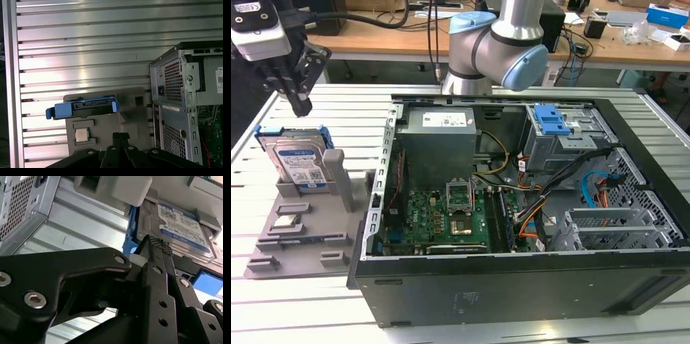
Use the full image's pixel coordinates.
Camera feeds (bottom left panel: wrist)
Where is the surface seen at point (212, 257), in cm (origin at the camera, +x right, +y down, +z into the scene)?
(10.3, -0.3, 24.6)

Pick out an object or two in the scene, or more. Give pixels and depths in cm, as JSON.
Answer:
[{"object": "disk", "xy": [186, 229], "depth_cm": 28.5}]

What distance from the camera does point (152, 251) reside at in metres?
0.145

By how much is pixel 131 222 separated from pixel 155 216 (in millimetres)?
29

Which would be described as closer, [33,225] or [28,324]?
[28,324]

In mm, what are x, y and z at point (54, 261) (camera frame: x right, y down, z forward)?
(-20, 1, 93)

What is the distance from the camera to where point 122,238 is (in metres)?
0.395

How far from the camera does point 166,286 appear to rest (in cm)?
11.2

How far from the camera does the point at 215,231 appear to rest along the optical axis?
324mm

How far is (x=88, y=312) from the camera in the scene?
10.9 centimetres

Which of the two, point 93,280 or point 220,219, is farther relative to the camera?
point 220,219

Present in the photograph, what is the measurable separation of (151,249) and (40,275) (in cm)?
8.1

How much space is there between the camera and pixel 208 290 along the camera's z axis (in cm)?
23.3

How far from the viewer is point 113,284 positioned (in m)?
0.111

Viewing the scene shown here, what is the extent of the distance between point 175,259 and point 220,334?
14.4 cm

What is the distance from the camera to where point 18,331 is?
6.9 cm

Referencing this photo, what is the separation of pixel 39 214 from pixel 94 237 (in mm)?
87

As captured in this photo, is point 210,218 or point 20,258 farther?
point 210,218
